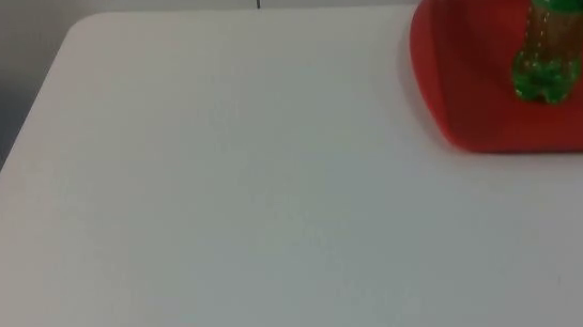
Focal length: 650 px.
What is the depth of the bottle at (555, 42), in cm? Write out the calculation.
Actual size ≈ 5.0 cm
Edge pixels: (525, 35), (582, 49)
Size in the image = √((582 - 525)² + (49 - 35)²) = 59 px
Depth = focal length × actual size / size in the image = 650 × 5.0 / 59 = 55.1 cm
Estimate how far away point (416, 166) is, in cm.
56.9
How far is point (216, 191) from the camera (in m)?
0.562
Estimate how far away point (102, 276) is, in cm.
50.9
